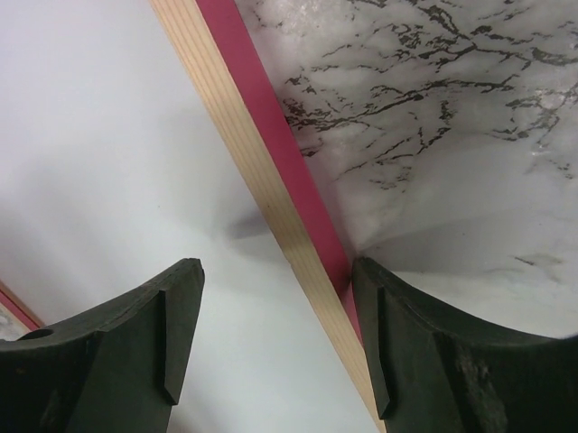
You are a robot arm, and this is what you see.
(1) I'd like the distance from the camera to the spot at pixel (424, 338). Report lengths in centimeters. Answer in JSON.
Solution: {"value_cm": 7.1}
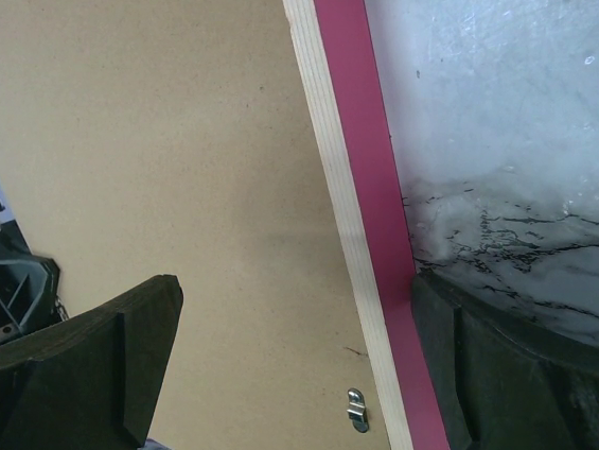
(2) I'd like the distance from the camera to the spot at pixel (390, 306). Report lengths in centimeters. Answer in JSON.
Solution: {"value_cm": 14.0}
